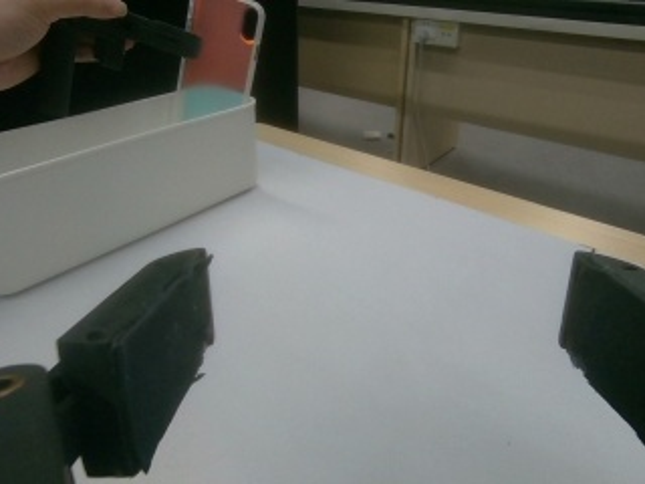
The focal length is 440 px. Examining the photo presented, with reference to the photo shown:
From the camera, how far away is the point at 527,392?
0.259 meters

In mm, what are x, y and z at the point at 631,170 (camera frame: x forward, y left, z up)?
(2118, -1566, 363)

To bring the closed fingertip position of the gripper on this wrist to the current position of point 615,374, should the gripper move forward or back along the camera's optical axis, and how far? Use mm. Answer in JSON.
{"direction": "back", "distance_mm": 32}

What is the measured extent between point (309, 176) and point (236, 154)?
99 mm

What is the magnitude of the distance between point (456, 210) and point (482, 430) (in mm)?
254

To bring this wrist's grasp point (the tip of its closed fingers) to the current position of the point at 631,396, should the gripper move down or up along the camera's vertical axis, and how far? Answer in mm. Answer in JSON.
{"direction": "down", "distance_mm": 22}

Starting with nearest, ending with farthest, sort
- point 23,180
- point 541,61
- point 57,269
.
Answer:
point 23,180 → point 57,269 → point 541,61

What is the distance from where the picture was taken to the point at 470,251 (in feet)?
1.259

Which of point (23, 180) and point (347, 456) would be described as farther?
point (23, 180)

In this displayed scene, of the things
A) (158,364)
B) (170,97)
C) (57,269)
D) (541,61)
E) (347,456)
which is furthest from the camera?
(541,61)

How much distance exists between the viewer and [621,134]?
1.422 metres

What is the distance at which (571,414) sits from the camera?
24.4 cm

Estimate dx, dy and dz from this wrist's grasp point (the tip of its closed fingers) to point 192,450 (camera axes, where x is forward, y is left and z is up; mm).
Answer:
(123, 83, -104)

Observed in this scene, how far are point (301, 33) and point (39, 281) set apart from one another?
6.128ft

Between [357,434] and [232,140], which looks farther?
[232,140]

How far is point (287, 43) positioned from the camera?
4.784ft

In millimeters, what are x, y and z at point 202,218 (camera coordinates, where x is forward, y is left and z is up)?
(436, 117, 23)

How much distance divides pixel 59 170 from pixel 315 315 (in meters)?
0.217

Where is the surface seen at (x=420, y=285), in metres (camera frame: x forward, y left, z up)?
(0.347, -0.078, -0.035)

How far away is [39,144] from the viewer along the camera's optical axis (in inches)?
15.88

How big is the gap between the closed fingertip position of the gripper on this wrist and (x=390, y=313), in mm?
217

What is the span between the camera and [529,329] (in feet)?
0.991

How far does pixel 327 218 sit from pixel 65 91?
262 mm

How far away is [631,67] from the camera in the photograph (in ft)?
4.321

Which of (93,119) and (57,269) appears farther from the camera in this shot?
(93,119)

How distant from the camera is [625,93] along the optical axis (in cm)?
135.9

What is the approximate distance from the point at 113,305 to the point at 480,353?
10.32 inches
